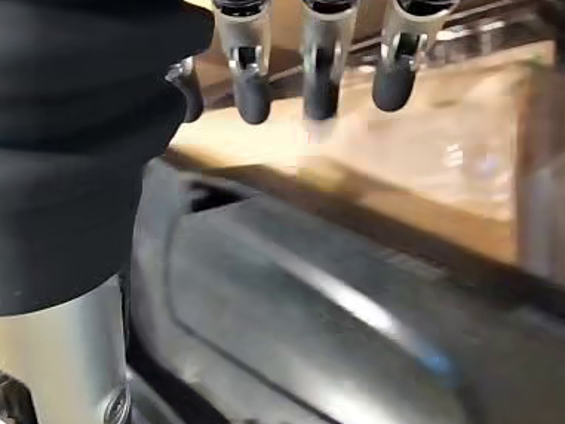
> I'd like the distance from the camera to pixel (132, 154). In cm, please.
Approximately 7.6 cm.
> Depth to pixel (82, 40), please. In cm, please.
Approximately 5.9 cm.
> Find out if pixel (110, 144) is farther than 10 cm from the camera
No.
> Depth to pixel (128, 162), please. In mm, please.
Approximately 76 mm.
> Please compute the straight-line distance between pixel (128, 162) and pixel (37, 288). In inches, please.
Approximately 1.1 in.
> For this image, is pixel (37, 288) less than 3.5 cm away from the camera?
No.
